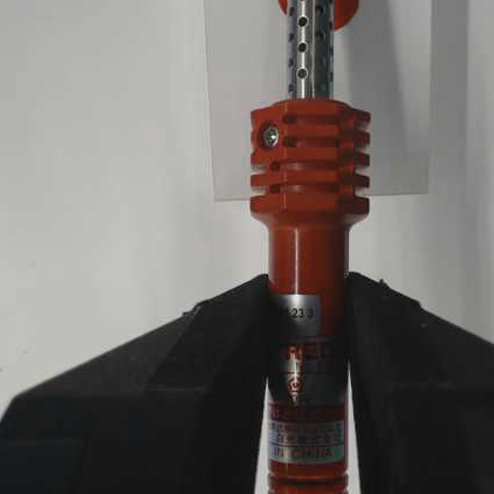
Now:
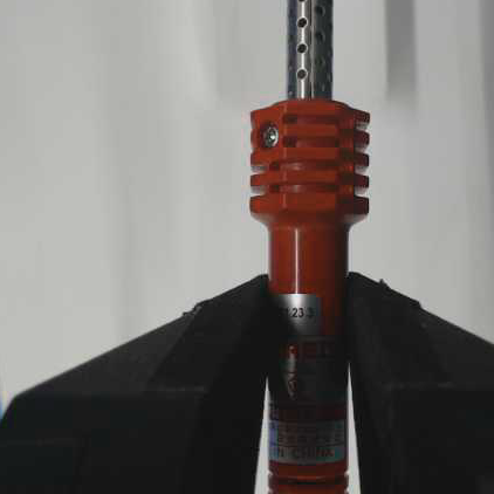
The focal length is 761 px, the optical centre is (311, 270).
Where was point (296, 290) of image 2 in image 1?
moved
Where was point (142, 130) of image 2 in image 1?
[118, 212]
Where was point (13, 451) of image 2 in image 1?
on the gripper
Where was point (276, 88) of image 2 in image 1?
hidden
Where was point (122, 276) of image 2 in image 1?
hidden
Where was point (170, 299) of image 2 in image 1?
hidden
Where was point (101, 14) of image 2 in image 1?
[62, 69]
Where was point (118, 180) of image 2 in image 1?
[91, 273]
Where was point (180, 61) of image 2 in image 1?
[164, 127]
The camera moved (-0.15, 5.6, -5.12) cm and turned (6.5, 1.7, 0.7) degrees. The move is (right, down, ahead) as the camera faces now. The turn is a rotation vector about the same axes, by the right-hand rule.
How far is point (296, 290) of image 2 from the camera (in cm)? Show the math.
Same point in image 1: it moved, so can't triangulate
Estimated depth ≈ 15.1 cm
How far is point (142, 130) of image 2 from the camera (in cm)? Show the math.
Same point in image 1: (118, 212)
Lens distortion: small
With the camera's turn undone = (118, 212) rotated by (-6.5, -1.7, -0.7) degrees = (94, 301)
Parallax in y = 301 - 130 = 171 px
Pixels from centre = 301 - 270 = 31 px
Depth = (focal length · move down - pixels from centre · move ahead) / parallax = (761 · 5.6 - 31 · (-5.12)) / 171 = (4261.6 - (-158.72)) / 171 = 4420.32 / 171 = 25.8 cm
